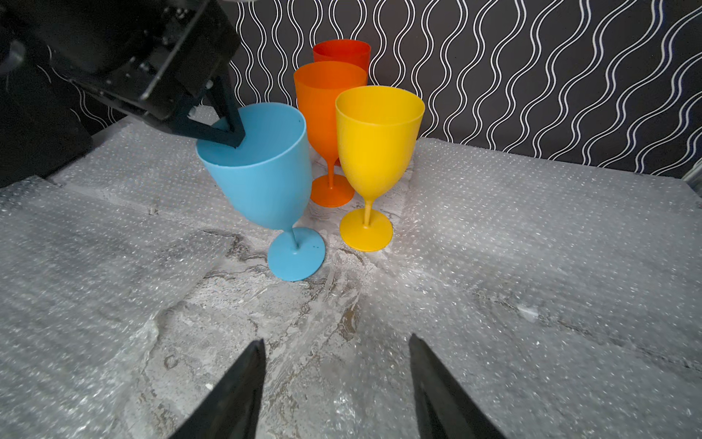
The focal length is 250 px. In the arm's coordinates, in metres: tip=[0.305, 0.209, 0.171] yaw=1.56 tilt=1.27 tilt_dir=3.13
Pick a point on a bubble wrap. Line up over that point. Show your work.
Bubble wrap: at (532, 228)
Where the gripper would land: (345, 429)
Offset right in the picture ≈ 0.272 m
Offset up in the picture ≈ 0.216 m
Picture right, in the arm's axes = (cos(yaw), sin(yaw)) = (cos(1.56), sin(1.56)) = (0.011, 1.000)
Picture up, in the arm's axes = (-sin(yaw), cos(yaw)) = (-1.000, 0.011)
Move = offset right × picture right + offset up × picture up = 0.272 × (0.011, 1.000) + 0.216 × (-1.000, 0.011) = (-0.213, 0.274) m
Goal = tip + move = (0.305, 0.209) + (-0.213, 0.274) = (0.092, 0.483) m
Length of the move = √((-0.213)² + 0.274²) = 0.347 m
Lined up to begin with (within 0.02 m)? 0.347 ≥ 0.02, so no
